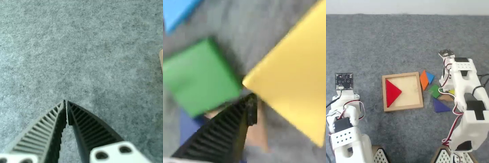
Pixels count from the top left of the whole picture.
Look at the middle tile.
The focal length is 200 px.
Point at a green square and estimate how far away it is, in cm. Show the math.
Pixel: (196, 77)
Edges: (180, 52), (218, 106)
Span in pixels = √((218 − 180)² + (106 − 52)²) = 66 px
Physical span ≈ 3.7 cm
Distance from the camera = focal length × physical span ÷ span in pixels = 200 × 3.7 ÷ 66 = 11.2 cm
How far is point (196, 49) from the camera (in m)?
0.101
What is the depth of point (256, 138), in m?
0.133
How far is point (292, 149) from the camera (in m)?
0.146
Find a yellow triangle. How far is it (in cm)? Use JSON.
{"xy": [303, 68], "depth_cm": 10.5}
